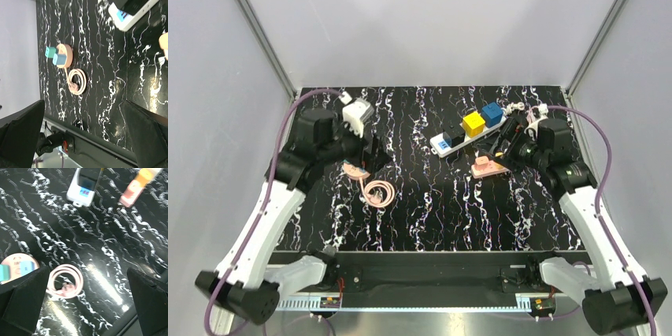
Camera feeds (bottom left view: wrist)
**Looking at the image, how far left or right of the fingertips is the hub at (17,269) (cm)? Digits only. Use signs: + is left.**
20.0

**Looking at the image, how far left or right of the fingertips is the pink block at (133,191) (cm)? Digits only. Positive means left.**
-13.5

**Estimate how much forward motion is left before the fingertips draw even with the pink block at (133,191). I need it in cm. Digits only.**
33.9

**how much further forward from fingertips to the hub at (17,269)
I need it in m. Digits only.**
0.124

